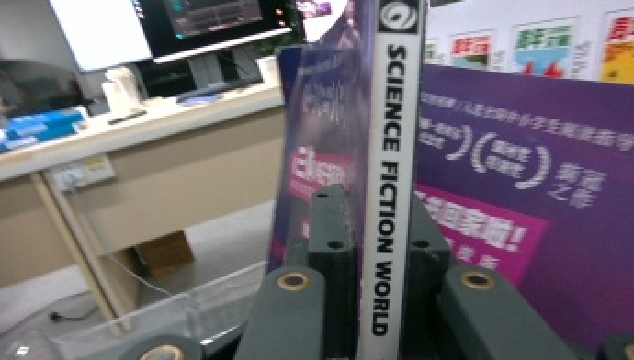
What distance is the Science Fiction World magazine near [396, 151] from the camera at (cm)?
6.4 cm
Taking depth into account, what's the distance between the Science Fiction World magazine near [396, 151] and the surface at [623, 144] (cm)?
7.2 cm
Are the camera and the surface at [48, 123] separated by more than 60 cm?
yes
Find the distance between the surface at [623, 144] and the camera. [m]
0.097 m
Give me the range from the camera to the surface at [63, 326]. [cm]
162.1 cm
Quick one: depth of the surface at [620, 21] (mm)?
125 mm
